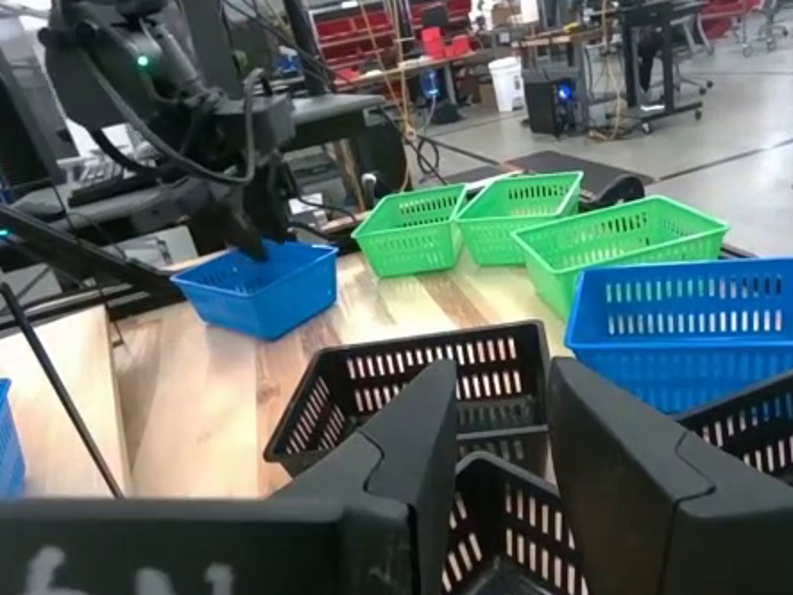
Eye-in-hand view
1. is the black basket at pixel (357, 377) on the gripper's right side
no
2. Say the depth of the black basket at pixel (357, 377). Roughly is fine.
40 cm
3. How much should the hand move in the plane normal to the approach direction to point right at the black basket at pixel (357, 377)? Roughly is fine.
7 cm to the left; 14 cm down
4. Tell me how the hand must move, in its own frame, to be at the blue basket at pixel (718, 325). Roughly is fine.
18 cm to the right; 12 cm down; 29 cm forward
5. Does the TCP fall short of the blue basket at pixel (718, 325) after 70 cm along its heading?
no
